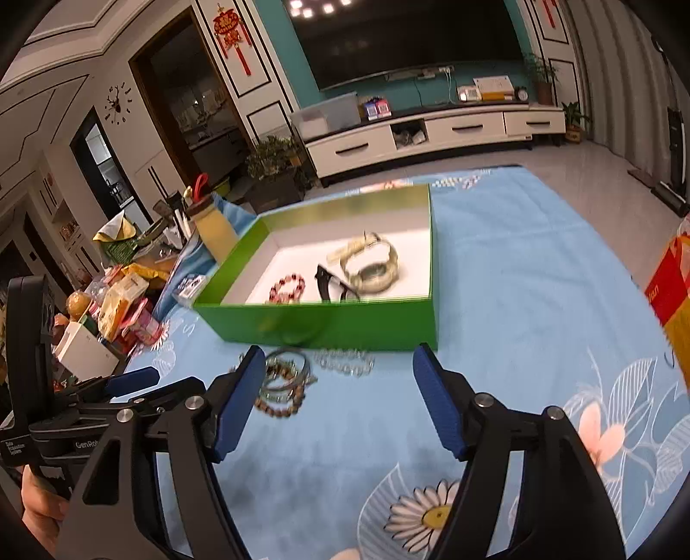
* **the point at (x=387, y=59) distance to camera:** 1407 mm
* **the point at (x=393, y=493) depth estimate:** 145 mm
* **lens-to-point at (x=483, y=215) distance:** 353 mm
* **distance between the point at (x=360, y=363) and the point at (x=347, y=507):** 137 mm
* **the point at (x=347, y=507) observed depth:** 146 mm
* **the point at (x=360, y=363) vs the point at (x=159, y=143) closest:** The point at (x=360, y=363)
